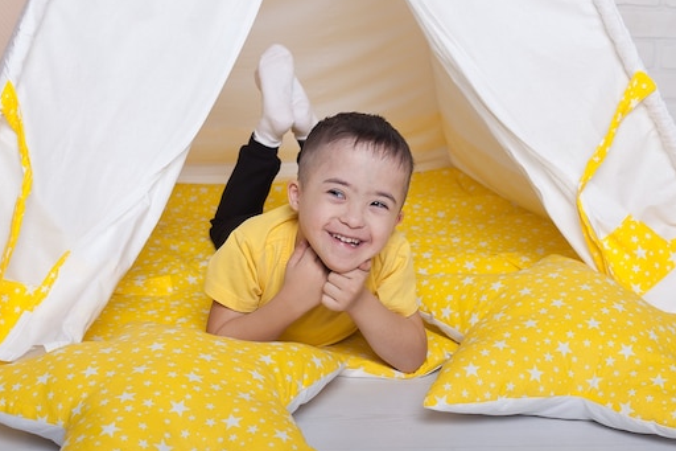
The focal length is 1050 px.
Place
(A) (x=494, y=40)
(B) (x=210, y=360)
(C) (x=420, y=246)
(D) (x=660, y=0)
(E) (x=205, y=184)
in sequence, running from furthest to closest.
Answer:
(D) (x=660, y=0), (E) (x=205, y=184), (C) (x=420, y=246), (A) (x=494, y=40), (B) (x=210, y=360)

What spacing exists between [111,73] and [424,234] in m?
0.84

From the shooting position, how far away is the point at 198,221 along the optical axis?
7.63 feet

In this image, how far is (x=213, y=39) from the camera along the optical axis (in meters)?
1.66

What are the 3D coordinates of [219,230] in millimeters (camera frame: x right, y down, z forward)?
(-236, 11, 2093)

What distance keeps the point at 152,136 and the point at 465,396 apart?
0.63 meters

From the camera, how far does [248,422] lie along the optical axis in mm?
1274

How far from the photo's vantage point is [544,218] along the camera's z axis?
230 centimetres

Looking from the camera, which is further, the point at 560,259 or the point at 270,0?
the point at 270,0

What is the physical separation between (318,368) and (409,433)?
164mm

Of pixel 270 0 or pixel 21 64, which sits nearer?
pixel 21 64

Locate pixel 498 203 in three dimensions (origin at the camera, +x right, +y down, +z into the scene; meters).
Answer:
(0.37, -0.05, 2.41)

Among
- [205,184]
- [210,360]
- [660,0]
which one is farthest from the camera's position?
[660,0]

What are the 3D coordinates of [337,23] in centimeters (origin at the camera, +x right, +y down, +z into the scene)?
(0, -49, 252)

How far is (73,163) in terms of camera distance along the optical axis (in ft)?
5.32

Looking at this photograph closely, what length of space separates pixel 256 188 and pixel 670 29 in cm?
179

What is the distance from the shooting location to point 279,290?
1602mm

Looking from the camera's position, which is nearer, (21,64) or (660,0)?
(21,64)

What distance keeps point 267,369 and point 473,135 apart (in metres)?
1.03

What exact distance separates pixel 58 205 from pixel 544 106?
819mm

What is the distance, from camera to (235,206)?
82.3 inches

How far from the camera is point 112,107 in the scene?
1.63 metres

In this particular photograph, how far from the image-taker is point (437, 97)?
2.54m
